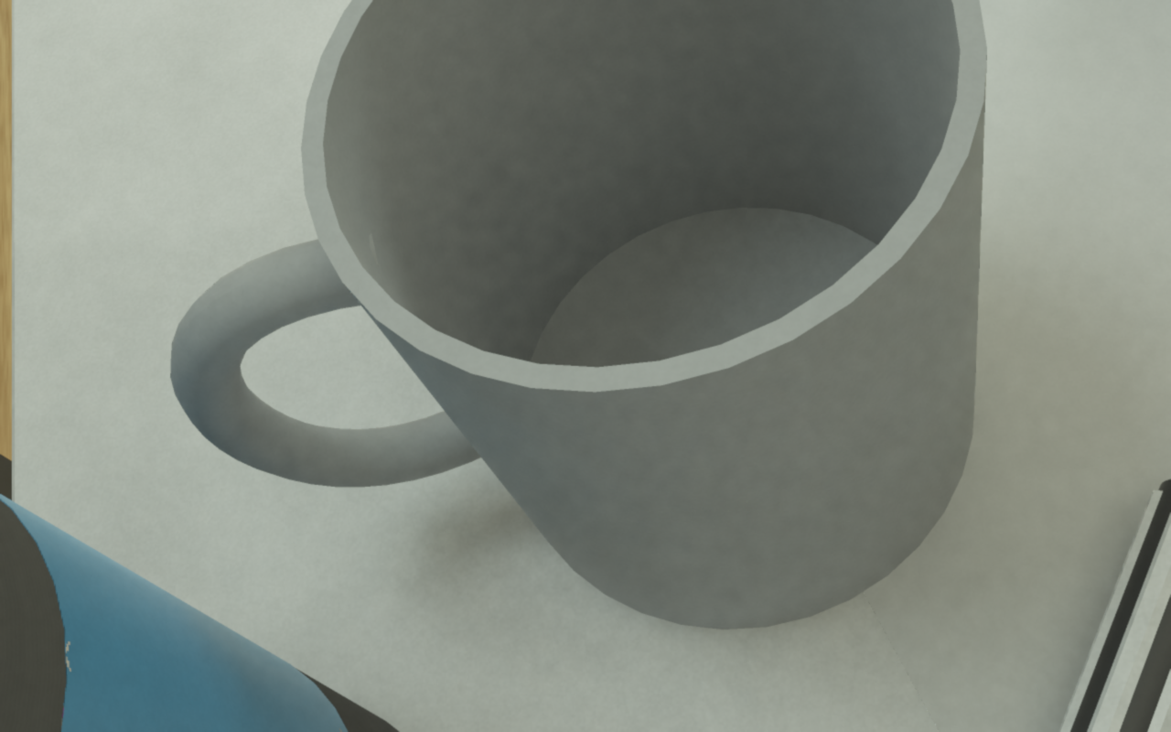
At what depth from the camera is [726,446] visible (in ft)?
0.54

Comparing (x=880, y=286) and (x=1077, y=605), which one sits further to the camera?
(x=1077, y=605)

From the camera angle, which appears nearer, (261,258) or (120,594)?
(120,594)

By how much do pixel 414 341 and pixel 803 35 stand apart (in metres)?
0.09

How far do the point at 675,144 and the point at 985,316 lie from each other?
64 millimetres

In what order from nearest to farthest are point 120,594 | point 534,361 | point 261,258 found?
point 120,594
point 261,258
point 534,361

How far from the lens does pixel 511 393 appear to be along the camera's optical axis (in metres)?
0.15

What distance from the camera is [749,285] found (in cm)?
25.6

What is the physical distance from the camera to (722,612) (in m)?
0.22

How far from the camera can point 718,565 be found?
201 millimetres

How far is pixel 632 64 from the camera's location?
0.736 feet

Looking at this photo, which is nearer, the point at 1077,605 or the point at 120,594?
the point at 120,594

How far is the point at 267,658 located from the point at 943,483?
4.29 inches

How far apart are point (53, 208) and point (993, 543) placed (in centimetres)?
21.9

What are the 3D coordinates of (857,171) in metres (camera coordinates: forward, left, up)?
(0.235, -0.047, 0.034)

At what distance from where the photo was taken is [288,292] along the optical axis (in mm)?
181

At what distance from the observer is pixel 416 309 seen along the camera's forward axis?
0.653ft

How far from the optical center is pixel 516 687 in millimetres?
236

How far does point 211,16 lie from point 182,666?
21.7 centimetres

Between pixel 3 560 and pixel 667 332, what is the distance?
0.15 m

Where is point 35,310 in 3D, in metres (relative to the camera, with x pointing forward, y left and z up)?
(0.300, 0.122, 0.012)

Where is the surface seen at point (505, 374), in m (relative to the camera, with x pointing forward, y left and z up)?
(0.152, 0.009, -0.001)

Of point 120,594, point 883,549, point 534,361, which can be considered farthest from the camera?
point 534,361
